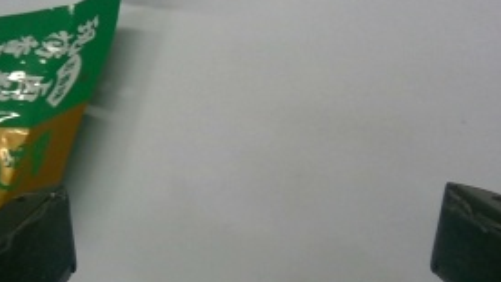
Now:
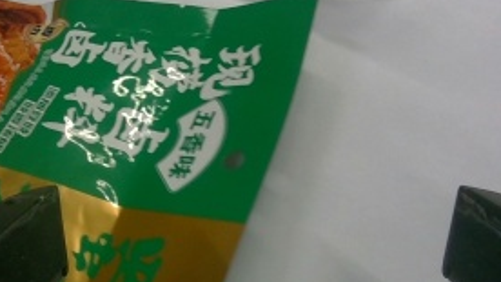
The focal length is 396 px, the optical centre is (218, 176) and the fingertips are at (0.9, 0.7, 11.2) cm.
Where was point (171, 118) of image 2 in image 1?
[52, 72]
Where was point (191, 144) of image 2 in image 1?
[63, 81]
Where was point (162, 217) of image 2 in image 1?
[49, 121]
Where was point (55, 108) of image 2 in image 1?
out of view
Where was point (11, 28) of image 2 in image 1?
out of view
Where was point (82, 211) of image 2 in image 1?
[4, 137]
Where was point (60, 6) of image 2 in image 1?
out of view
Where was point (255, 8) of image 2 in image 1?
out of view
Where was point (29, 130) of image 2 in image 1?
out of view
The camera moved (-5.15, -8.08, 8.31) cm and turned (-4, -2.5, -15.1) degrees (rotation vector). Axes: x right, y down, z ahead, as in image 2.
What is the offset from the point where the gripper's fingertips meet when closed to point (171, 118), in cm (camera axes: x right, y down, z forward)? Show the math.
Same point in image 1: (52, 72)
Lens distortion: small
Corrected for the turn = (52, 72) rotated by (4, 2.5, 15.1) degrees = (104, 6)
Disparity in y = 6 - 118 = -112 px
Pixels from centre = 6 - 176 = -170 px
Depth = (focal length · move down - pixels from centre · move ahead) / disparity = (396 · (-8.08) - (-170) · 8.31) / (-112) = (-3199.68 - (-1412.7)) / (-112) = -1786.98 / (-112) = 16.0 cm
Right of the camera = (x - centre x) · depth / focal length = (171 - 218) · 16.0 / 396 = -1.9 cm
Down from the camera = (y - centre y) · depth / focal length = (118 - 176) · 16.0 / 396 = -2.3 cm
Offset = (right, down, depth) - fingertips = (-1.9, -2.3, 16.0) - (0.9, 0.7, 11.2) = (-2.8, -3.0, 4.8) cm
Between the fingers? no
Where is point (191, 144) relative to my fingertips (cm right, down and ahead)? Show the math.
Same point in image 1: (63, 81)
Lens distortion: small
Corrected for the turn = (63, 81) rotated by (4, 2.5, 15.1) degrees = (113, 18)
Disparity in y = 18 - 144 = -126 px
Pixels from centre = 18 - 176 = -158 px
Depth = (focal length · move down - pixels from centre · move ahead) / disparity = (396 · (-8.08) - (-158) · 8.31) / (-126) = (-3199.68 - (-1312.98)) / (-126) = -1886.7 / (-126) = 15.0 cm
Right of the camera = (x - centre x) · depth / focal length = (191 - 218) · 15.0 / 396 = -1.0 cm
Down from the camera = (y - centre y) · depth / focal length = (144 - 176) · 15.0 / 396 = -1.2 cm
Offset = (right, down, depth) - fingertips = (-1.0, -1.2, 15.0) - (0.9, 0.7, 11.2) = (-1.9, -1.9, 3.8) cm
Between the fingers? no
